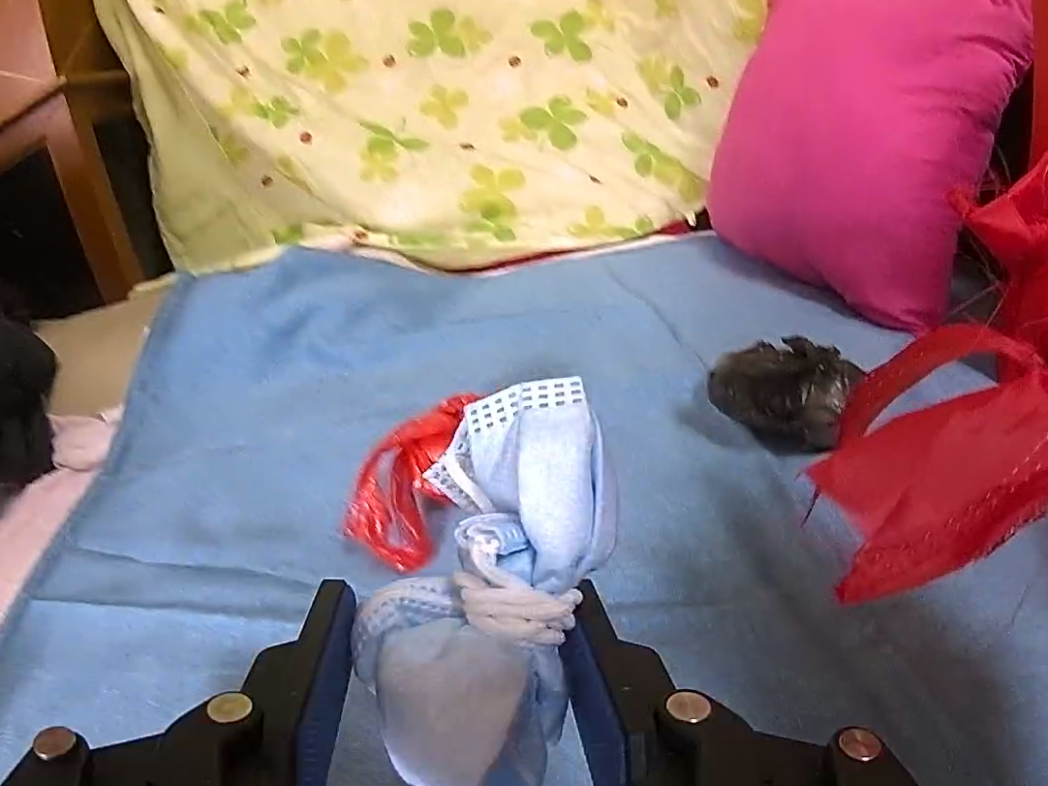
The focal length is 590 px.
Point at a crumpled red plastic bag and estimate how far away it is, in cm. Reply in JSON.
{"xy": [389, 496], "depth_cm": 34.4}
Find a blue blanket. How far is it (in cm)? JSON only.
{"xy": [278, 399], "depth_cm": 52.1}
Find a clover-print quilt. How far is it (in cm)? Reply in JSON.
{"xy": [452, 21], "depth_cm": 76.9}
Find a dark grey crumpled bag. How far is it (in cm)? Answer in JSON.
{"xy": [782, 390], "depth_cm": 28.6}
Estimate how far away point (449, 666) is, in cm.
9.1
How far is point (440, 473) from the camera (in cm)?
12.0
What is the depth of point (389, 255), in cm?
69.4
